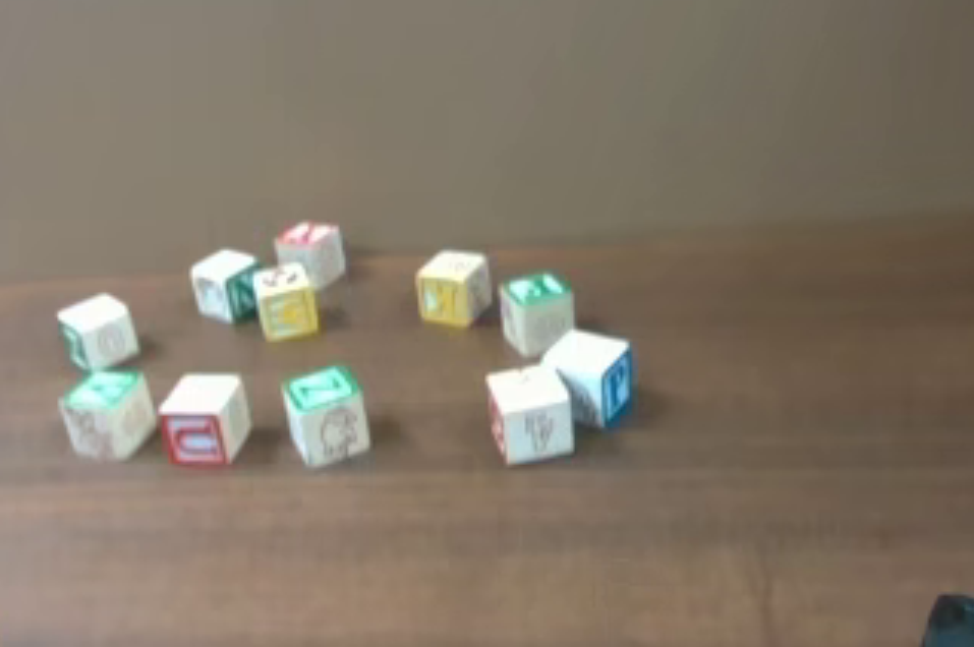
<question>If a cloth is pulled across the picture starting from the right edge, which gets covered first: the football cube at column 526, row 389 or the green-and-white cube at column 322, row 392?</question>
<answer>the football cube</answer>
<question>Which way, left or right, is the correct direction to pan the camera to centre the green-and-white cube at column 322, row 392?</question>
<answer>left</answer>
